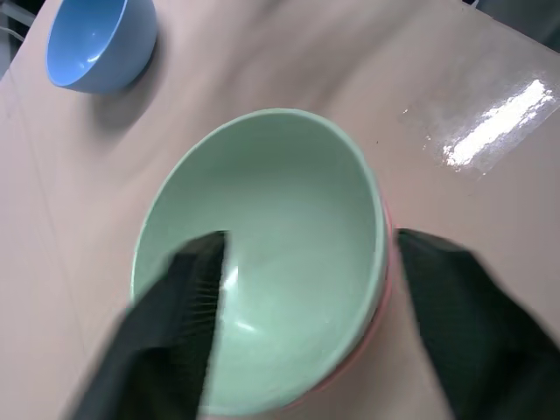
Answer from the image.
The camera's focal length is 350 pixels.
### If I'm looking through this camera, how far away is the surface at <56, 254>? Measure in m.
0.375 m

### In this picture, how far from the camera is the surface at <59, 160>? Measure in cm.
41.9 cm

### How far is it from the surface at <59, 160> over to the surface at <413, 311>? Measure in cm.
45.8 cm

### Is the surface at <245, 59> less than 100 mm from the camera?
no

